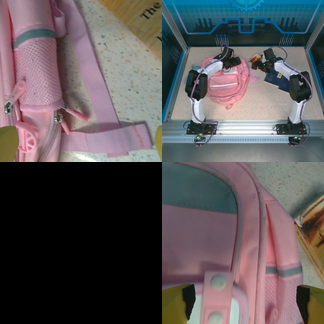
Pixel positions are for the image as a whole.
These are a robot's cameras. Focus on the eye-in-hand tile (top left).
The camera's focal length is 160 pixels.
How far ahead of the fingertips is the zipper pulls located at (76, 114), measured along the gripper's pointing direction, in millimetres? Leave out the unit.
76
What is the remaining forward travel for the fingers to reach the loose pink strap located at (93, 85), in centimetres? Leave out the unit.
9.1
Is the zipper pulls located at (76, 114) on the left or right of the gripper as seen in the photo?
left
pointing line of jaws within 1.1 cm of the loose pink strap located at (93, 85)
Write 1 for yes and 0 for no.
0
